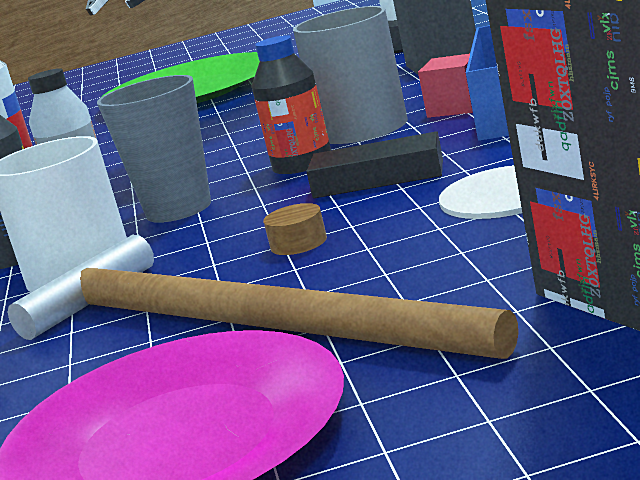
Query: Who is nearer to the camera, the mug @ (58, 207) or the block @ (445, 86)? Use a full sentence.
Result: Looking at the mug @ (58, 207) and the block @ (445, 86), what sits nearer the lens is the mug.
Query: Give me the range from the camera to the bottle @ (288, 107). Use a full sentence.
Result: The camera's distance to the bottle @ (288, 107) comes out to 945 millimetres.
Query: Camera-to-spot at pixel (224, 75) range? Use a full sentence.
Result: The distance between the lens and the spot at pixel (224, 75) is 1388 millimetres.
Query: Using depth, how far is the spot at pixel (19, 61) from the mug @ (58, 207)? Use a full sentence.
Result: The straight-line distance between the spot at pixel (19, 61) and the mug @ (58, 207) is 4435 millimetres.
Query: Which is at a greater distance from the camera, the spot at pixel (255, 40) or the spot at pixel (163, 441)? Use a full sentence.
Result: Of the spot at pixel (255, 40) and the spot at pixel (163, 441), the one farther from the camera is the spot at pixel (255, 40).
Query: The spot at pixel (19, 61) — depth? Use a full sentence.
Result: The camera is separated from the spot at pixel (19, 61) by 5024 millimetres.
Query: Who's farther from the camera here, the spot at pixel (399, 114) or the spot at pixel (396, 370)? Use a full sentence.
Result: Out of the spot at pixel (399, 114) and the spot at pixel (396, 370), the one further from the camera is the spot at pixel (399, 114).
